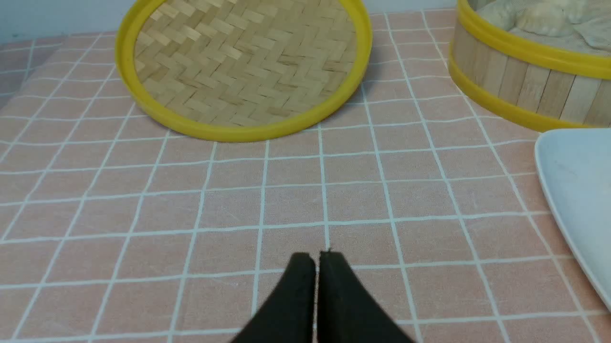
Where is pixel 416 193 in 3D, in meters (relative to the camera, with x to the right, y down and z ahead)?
(0.081, 0.013, 0.324)

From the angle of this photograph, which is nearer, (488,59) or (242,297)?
(242,297)

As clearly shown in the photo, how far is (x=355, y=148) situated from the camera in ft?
1.207

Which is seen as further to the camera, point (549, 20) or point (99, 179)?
point (549, 20)

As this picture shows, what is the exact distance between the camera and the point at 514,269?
0.888 feet

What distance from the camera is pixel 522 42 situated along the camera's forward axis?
0.351 m

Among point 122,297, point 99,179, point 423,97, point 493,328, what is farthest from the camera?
point 423,97

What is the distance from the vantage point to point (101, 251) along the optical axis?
0.973 feet

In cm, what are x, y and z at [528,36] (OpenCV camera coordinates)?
(22.6, -14.4, 44.3)

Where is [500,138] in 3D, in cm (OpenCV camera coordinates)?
(16.5, -3.3, 36.9)

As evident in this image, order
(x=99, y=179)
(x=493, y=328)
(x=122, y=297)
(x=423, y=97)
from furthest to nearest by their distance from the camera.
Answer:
(x=423, y=97) → (x=99, y=179) → (x=122, y=297) → (x=493, y=328)

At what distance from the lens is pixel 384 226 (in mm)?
301

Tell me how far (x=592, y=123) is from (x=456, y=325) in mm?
226

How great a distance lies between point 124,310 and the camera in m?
0.261

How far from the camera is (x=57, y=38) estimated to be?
561mm

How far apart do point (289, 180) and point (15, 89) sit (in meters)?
0.339

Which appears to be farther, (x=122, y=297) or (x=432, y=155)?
(x=432, y=155)

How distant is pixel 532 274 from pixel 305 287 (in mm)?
226

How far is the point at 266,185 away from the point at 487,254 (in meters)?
0.165

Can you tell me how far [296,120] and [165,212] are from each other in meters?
0.137

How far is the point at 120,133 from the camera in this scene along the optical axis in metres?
0.398

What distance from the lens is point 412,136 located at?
37.7cm

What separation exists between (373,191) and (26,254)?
249mm
